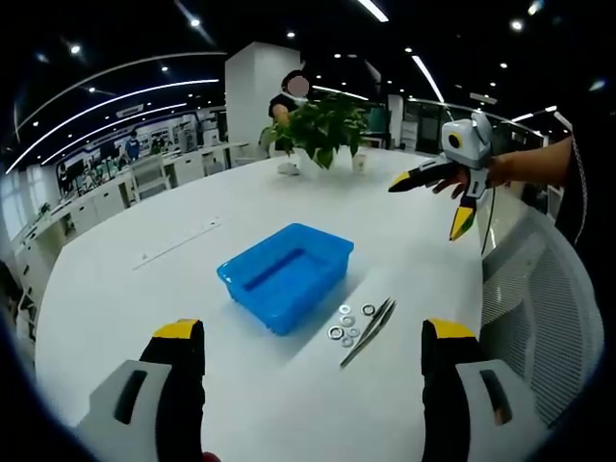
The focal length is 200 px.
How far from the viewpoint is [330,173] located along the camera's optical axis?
2.783ft

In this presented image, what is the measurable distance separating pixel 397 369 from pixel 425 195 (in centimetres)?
61.1

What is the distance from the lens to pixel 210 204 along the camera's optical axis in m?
0.59

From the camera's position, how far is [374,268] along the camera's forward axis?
0.32 metres

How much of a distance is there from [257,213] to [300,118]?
0.38 metres

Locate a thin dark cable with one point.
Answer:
(490, 218)

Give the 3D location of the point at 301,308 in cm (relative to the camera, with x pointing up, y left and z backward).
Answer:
(-9.2, 1.1, -23.1)

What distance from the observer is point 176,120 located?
3.83 meters

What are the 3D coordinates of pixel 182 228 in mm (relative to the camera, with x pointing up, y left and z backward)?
(9, 341, -462)

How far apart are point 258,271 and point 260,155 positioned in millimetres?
3030

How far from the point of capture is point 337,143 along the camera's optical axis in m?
0.65

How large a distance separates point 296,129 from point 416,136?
5.62 meters

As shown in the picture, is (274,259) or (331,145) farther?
(331,145)

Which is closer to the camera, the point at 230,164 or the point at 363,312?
the point at 363,312

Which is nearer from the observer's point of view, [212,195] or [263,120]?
[212,195]

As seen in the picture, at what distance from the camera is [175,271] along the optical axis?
0.32 m

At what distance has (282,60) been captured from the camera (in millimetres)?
2669

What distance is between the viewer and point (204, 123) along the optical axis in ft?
13.74
